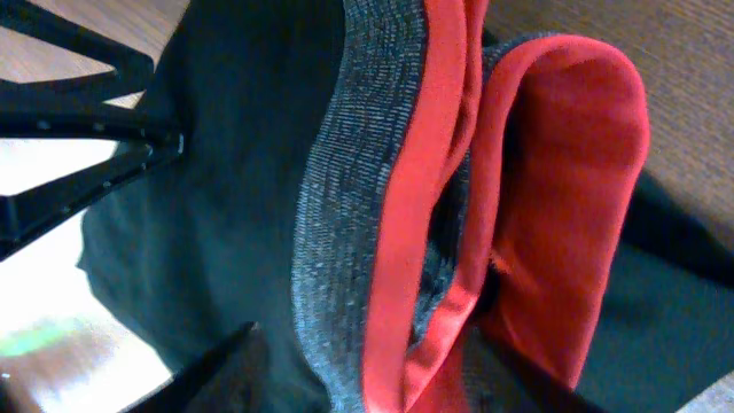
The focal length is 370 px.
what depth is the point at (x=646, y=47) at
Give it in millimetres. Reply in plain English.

From the viewpoint of this photo, the point at (x=646, y=47) is 127 mm away.

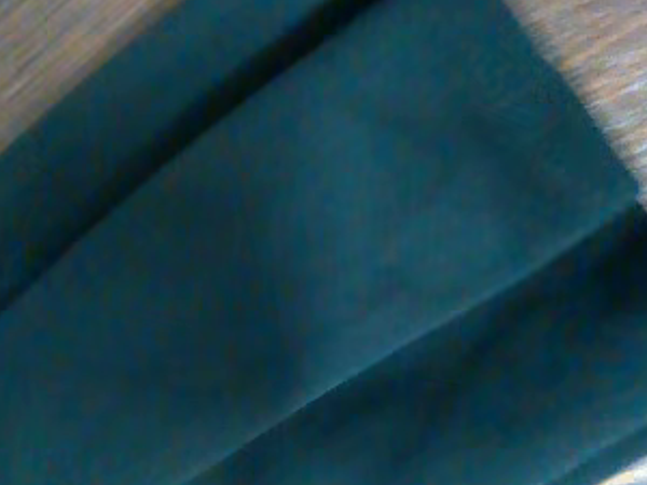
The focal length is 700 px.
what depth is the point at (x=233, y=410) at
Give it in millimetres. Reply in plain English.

From the viewpoint of this photo, the point at (x=233, y=410) is 157 mm away.

